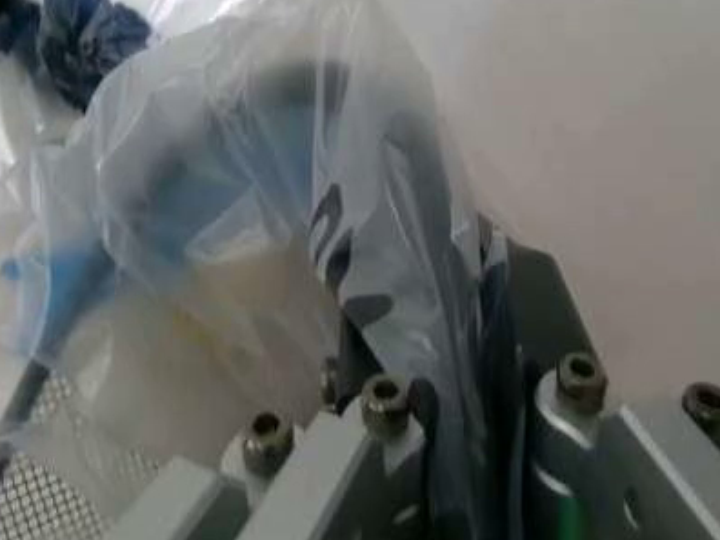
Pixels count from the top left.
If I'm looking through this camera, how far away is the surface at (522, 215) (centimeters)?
36.3 cm.
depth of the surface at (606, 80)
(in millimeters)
335 mm.
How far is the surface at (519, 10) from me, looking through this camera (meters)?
0.327 m.
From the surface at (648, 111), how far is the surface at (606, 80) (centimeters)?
2.9 cm.
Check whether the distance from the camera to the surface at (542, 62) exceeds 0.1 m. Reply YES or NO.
YES.
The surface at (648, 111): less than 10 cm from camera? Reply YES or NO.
NO.
